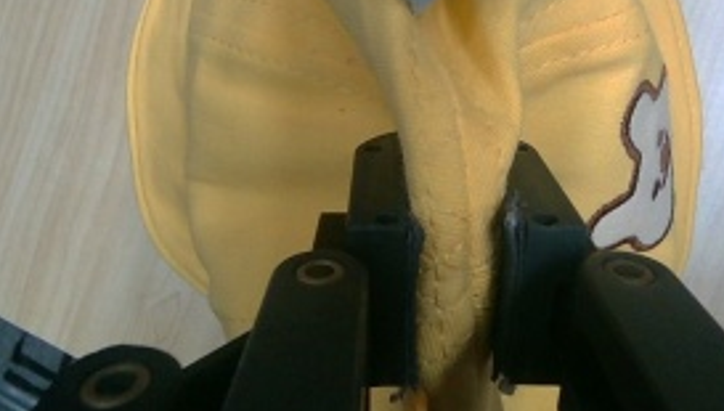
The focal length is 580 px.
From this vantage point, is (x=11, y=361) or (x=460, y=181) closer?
(x=460, y=181)

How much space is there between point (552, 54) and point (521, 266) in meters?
0.065

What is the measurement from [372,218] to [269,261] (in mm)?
86

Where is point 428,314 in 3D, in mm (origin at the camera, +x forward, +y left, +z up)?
(87, -10, -16)

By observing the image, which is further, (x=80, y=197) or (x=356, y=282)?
(x=80, y=197)

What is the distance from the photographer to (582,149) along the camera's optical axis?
5.04 inches

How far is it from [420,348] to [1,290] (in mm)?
351

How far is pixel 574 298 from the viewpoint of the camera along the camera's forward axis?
7.6cm

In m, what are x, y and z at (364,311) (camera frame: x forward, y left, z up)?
(0.068, 0.000, -0.012)

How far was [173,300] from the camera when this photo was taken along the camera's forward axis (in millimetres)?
332

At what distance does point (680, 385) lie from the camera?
5.5 centimetres

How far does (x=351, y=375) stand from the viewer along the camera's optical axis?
5.8cm

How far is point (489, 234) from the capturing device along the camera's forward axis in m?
0.087

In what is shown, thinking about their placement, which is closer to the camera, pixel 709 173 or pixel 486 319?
pixel 486 319

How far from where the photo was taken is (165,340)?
0.336m

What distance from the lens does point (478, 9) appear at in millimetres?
108

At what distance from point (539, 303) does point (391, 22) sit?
4.8 cm
